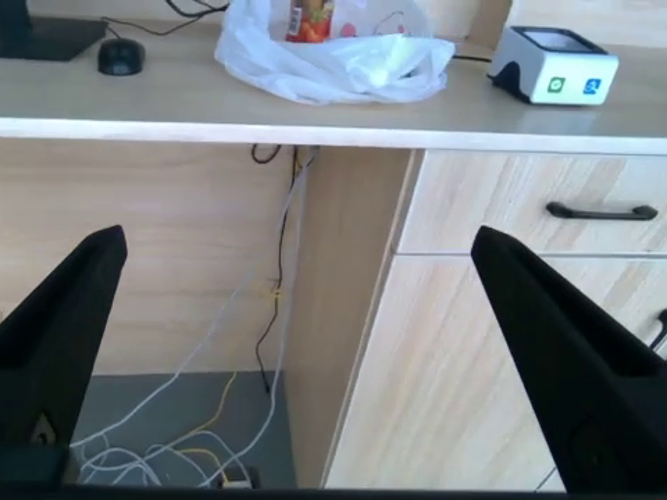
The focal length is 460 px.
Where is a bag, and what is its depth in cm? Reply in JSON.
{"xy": [382, 60], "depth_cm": 40.2}
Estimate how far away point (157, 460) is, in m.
1.124
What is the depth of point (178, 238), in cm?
102.9
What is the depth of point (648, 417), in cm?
7.3
